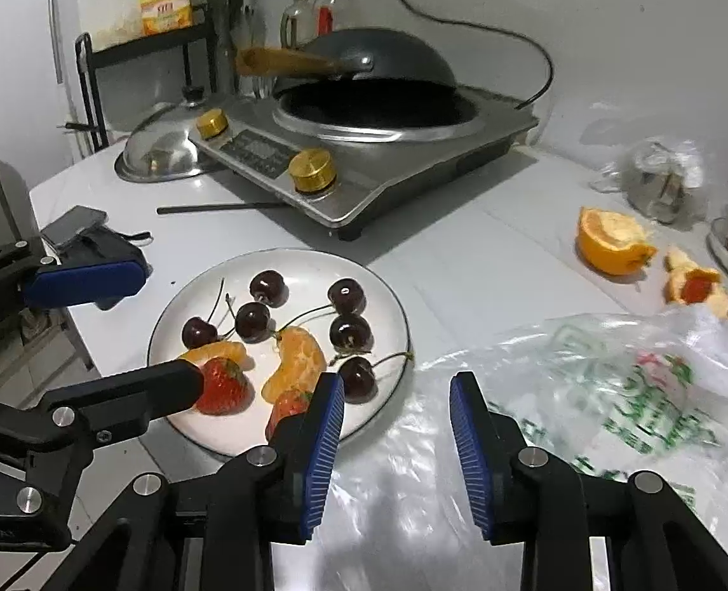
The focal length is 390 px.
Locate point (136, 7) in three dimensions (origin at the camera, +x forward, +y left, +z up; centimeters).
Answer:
(70.7, 64.3, 76.1)

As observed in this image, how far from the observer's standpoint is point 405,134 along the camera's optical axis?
0.384 metres

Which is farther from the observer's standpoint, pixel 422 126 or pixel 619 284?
pixel 422 126

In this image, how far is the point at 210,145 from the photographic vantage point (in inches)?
17.01

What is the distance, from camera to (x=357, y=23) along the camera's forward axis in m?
0.676

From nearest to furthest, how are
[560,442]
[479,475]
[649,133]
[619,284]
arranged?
[479,475] < [560,442] < [619,284] < [649,133]

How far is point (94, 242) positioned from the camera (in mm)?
345

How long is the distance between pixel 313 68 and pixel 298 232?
17.5 centimetres

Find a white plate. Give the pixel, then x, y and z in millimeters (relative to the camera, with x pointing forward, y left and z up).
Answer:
[390,302], at (283, -19, -5)

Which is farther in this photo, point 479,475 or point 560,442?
point 560,442

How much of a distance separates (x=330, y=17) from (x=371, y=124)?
1.424 ft

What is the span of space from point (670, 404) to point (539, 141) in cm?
52.6

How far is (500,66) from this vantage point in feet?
1.862

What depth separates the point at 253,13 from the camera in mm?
833

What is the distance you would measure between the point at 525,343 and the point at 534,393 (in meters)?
0.038

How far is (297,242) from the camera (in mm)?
391

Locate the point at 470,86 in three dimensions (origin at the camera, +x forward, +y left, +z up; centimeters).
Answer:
(62.9, -19.1, 38.6)

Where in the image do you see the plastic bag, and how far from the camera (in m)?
(654, 411), 0.232 m

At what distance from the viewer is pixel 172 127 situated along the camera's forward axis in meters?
0.544
